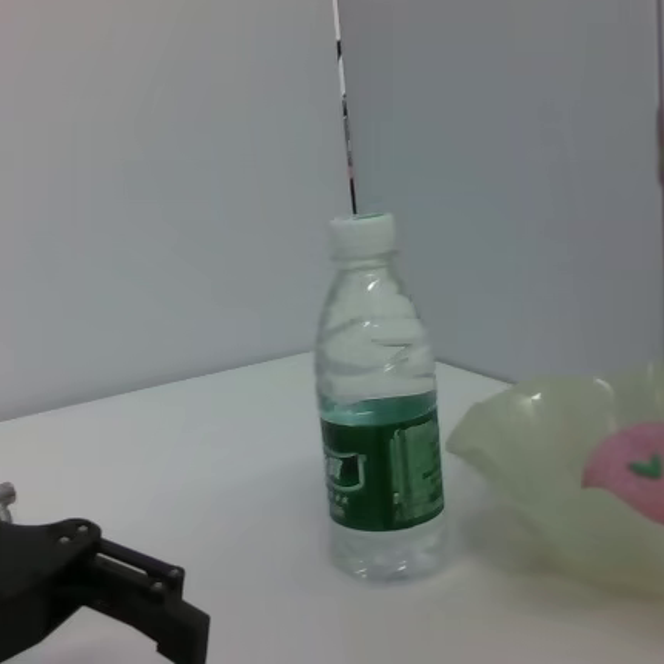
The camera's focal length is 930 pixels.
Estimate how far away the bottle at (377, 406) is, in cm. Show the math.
Actual size ≈ 17.7 cm
Endpoints: (361, 216), (393, 579)
Size in pixels = √((393 − 361)² + (579 − 216)²) = 364 px
Depth = focal length × actual size ÷ size in pixels = 930 × 17.7 ÷ 364 = 45.2 cm
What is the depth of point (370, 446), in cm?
43.7
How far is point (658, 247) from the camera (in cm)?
59.5
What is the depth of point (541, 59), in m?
0.659
